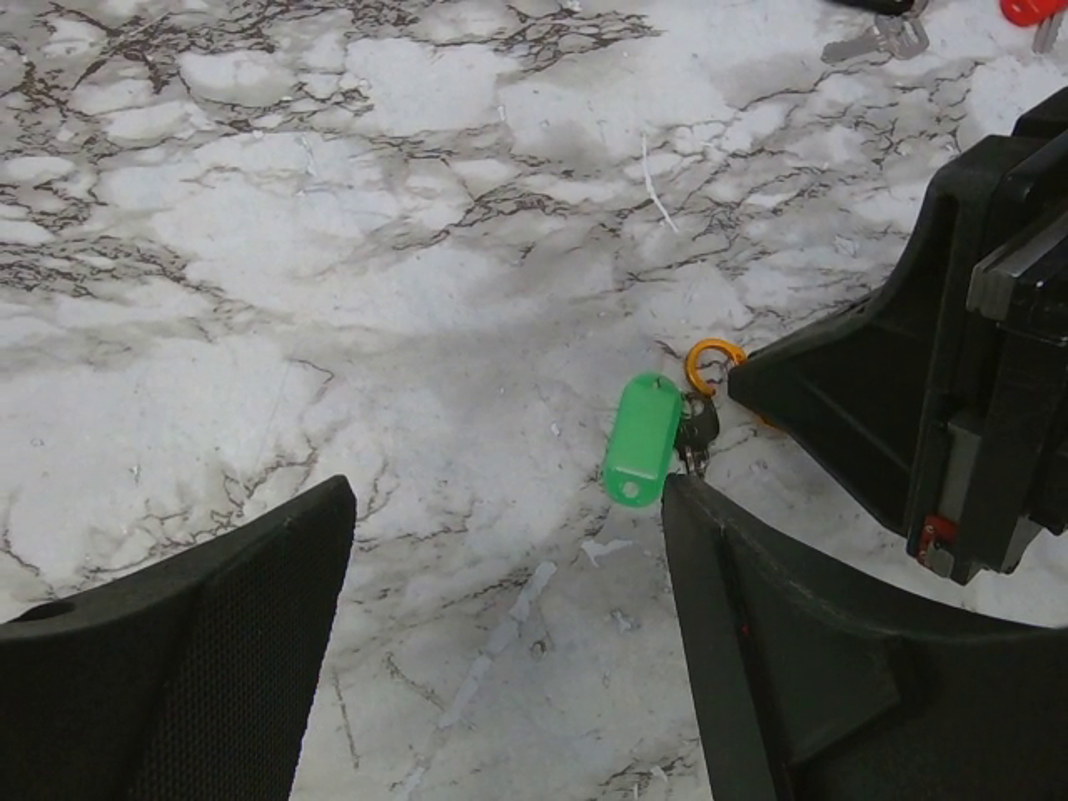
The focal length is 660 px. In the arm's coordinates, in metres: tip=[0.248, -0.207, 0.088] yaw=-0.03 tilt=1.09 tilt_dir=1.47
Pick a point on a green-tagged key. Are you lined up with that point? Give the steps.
Green-tagged key: at (651, 401)
Where the gripper would land if lowered straight down: (484, 510)
Gap right in the picture ≈ 0.058 m
Gap up in the picture ≈ 0.038 m
Picture right, in the arm's axes = (cos(yaw), sin(yaw)) = (cos(-0.03), sin(-0.03)) = (1.000, -0.030)
Picture up, in the arm's axes = (-sin(yaw), cos(yaw)) = (0.030, 1.000)
Move = gap right · picture right + gap up · picture up = 0.058 · (1.000, -0.030) + 0.038 · (0.030, 1.000) = (0.059, 0.036) m
Goal = tip + move = (0.248, -0.207) + (0.059, 0.036) = (0.307, -0.171) m
Distance to move = √(0.059² + 0.036²) = 0.069 m
Lined up (within 0.02 m)? 0.069 ≥ 0.02, so no
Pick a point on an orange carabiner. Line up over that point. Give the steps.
Orange carabiner: at (728, 349)
Where the gripper would land if lowered straight down: (484, 510)
Gap right in the picture ≈ 0.089 m
Gap up in the picture ≈ 0.060 m
Picture right, in the arm's axes = (cos(yaw), sin(yaw)) = (cos(-0.03), sin(-0.03)) = (1.000, -0.030)
Picture up, in the arm's axes = (-sin(yaw), cos(yaw)) = (0.030, 1.000)
Move = gap right · picture right + gap up · picture up = 0.089 · (1.000, -0.030) + 0.060 · (0.030, 1.000) = (0.091, 0.057) m
Goal = tip + move = (0.248, -0.207) + (0.091, 0.057) = (0.339, -0.150) m
Distance to move = √(0.091² + 0.057²) = 0.107 m
Lined up already (within 0.02 m)? 0.107 ≥ 0.02, so no
